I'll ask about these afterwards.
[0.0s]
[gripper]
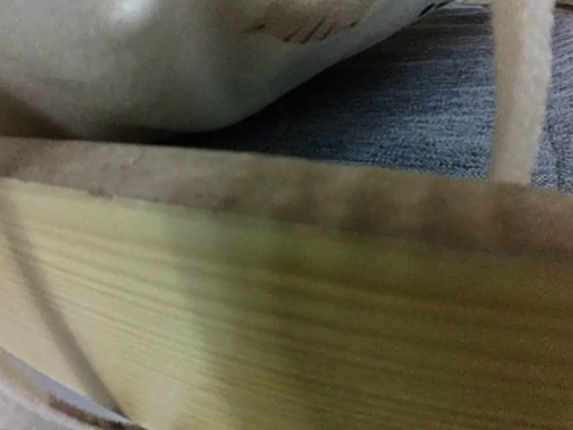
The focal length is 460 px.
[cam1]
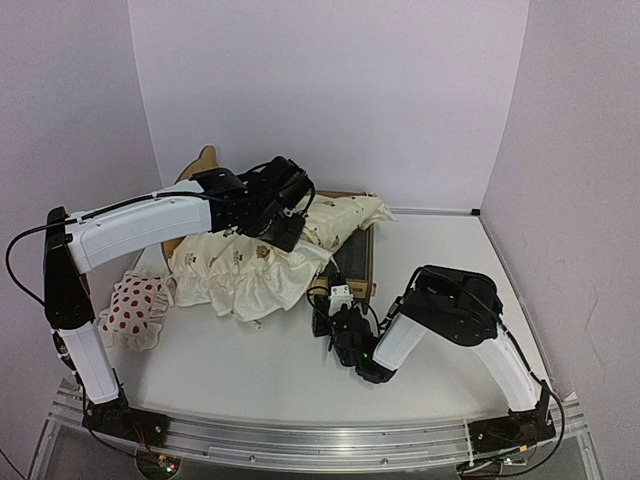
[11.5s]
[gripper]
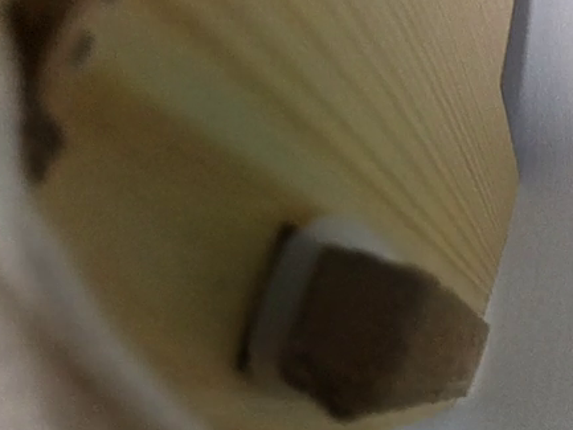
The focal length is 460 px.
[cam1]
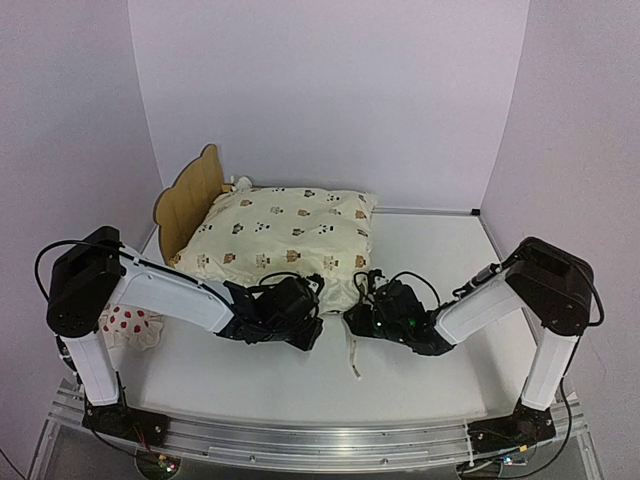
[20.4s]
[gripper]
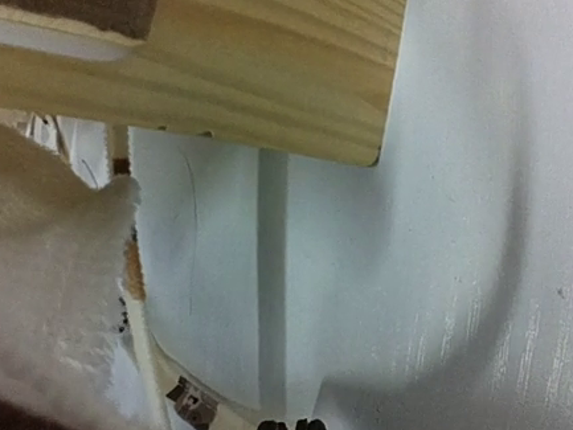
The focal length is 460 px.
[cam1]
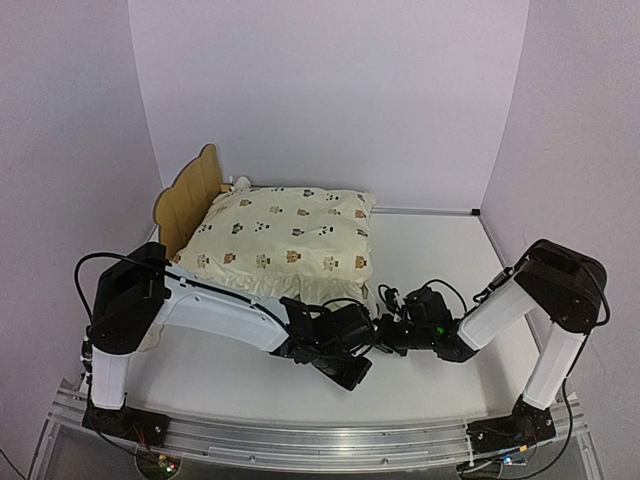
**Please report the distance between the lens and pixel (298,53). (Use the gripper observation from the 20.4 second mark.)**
Pixel (298,53) sits 7.5 cm from the camera.

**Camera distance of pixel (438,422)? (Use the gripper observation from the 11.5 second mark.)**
The estimated depth of pixel (438,422) from the camera is 10.3 cm.

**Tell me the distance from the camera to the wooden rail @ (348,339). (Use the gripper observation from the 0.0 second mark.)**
The wooden rail @ (348,339) appears at a camera distance of 4.7 cm.

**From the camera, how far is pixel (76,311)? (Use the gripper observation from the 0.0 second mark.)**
Pixel (76,311) is at a depth of 6.6 cm.

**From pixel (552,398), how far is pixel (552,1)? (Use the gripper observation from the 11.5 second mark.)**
A string stretched from pixel (552,398) to pixel (552,1) would measure 12.0 cm.

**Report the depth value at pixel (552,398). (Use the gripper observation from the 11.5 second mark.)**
The estimated depth of pixel (552,398) from the camera is 9.0 cm.

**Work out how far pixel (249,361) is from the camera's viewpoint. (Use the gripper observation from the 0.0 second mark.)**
Pixel (249,361) is at a depth of 5.5 cm.

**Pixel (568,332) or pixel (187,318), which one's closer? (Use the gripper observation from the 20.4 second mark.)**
Weighing pixel (187,318) against pixel (568,332) for camera distance, the nearer is pixel (568,332).

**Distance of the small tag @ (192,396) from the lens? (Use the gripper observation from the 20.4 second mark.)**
In camera coordinates, the small tag @ (192,396) has a depth of 14.5 cm.

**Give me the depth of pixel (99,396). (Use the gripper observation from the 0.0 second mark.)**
Pixel (99,396) lies at roughly 7.9 cm from the camera.

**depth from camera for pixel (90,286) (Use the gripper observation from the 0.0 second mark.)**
The estimated depth of pixel (90,286) from the camera is 6.1 cm.

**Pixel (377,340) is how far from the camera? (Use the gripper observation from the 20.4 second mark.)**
The camera is separated from pixel (377,340) by 9.3 cm.

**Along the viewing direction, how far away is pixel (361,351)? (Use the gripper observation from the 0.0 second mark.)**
Pixel (361,351) sits 4.7 cm from the camera.

